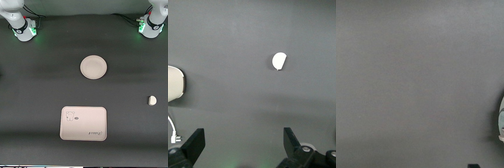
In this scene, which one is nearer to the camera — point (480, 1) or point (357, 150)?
point (480, 1)

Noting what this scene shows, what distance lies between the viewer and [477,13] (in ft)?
1.89

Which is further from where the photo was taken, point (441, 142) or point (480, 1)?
point (441, 142)

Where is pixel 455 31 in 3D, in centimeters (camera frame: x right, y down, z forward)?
(8.9, -13.3, 58.0)

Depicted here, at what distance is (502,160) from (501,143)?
47mm

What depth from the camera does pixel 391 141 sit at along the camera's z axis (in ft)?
2.00

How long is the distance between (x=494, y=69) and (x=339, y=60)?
405 mm

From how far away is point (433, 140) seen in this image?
609mm

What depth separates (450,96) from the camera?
597 millimetres

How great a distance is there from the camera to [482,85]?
59.4cm

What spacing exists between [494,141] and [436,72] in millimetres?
243

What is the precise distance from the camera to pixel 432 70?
59.0cm

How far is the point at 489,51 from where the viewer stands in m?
0.58

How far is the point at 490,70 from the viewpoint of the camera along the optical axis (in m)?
0.59

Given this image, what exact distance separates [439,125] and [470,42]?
0.23m

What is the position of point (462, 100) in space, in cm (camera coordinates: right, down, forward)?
(11.2, 4.3, 59.8)

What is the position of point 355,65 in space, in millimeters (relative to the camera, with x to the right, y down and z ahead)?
(-171, -50, 590)

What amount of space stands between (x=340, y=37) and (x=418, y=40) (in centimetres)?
20.3

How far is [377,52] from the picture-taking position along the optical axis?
0.59 meters

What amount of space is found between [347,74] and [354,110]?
0.314 feet
